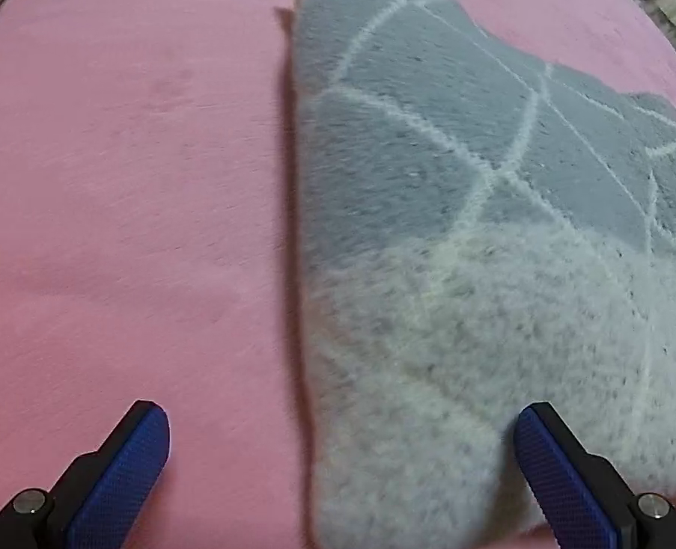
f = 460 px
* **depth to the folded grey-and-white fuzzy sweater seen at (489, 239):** 12 cm.
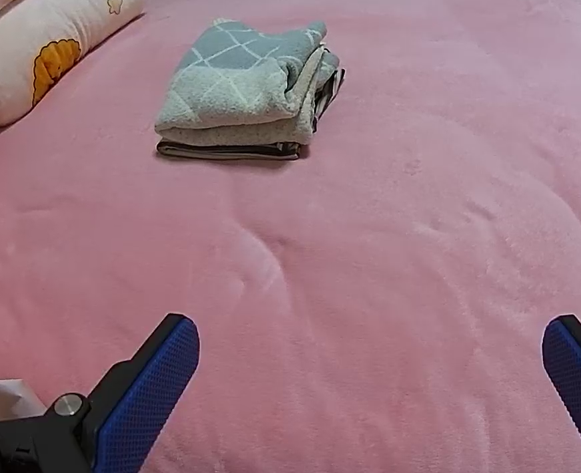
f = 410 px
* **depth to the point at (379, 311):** 36 cm.
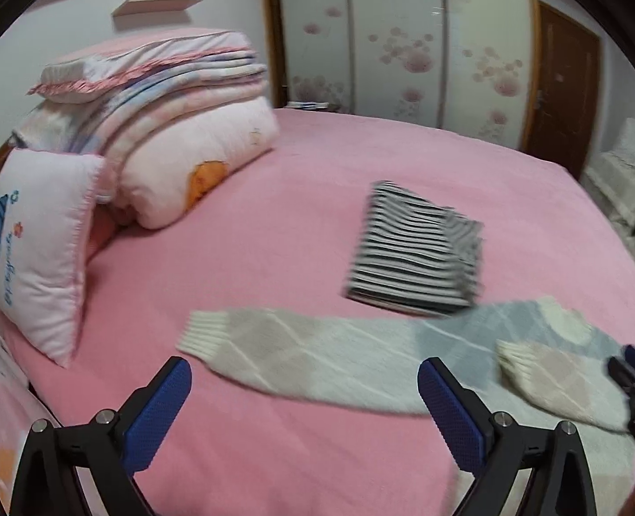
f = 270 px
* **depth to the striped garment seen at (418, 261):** 43 cm.
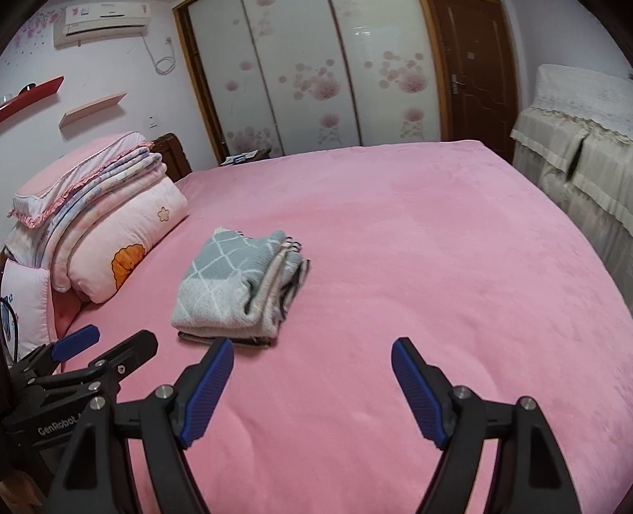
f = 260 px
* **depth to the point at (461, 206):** 64 cm.
